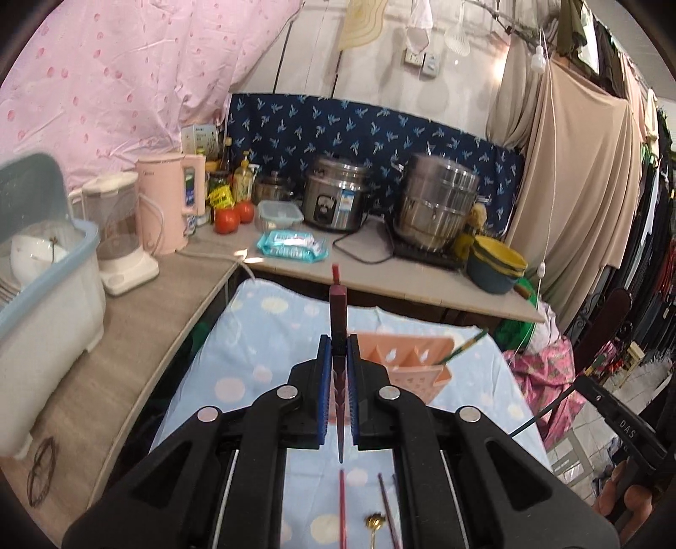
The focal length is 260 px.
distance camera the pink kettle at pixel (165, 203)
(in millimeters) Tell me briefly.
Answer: Looks like 498 mm.
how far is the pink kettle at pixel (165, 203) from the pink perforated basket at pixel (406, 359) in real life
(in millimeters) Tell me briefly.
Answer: Roughly 607 mm.
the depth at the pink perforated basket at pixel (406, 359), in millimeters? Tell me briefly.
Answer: 379 mm.
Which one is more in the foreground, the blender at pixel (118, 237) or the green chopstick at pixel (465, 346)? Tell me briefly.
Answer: The green chopstick.
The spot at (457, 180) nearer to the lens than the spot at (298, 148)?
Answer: yes
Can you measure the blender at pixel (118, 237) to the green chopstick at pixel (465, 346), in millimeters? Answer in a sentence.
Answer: My estimate is 638 mm.
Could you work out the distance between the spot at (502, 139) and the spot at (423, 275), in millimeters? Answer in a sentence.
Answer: It's about 889 mm.
